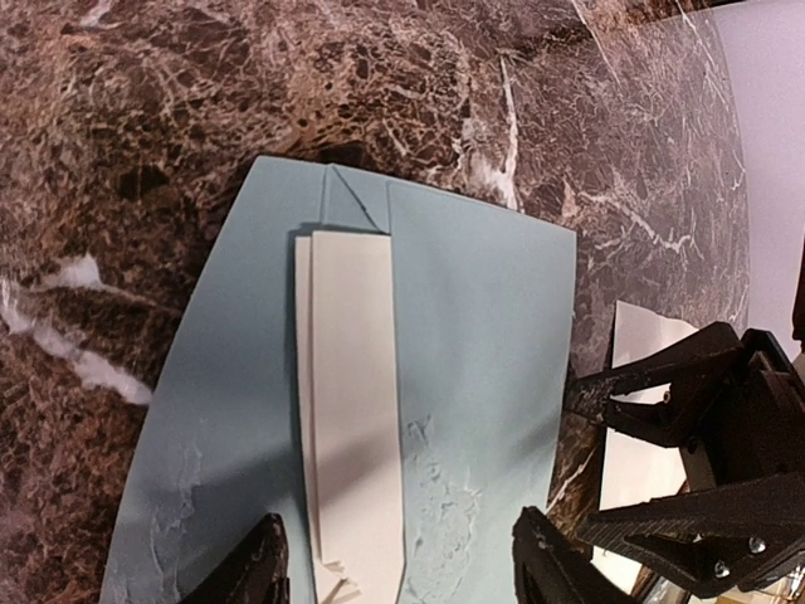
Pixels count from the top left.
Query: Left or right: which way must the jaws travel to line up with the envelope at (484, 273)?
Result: right
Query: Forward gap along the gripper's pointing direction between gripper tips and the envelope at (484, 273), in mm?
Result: around 59 millimetres
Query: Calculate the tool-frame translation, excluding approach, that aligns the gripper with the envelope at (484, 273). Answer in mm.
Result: right: 25 millimetres, up: 43 millimetres
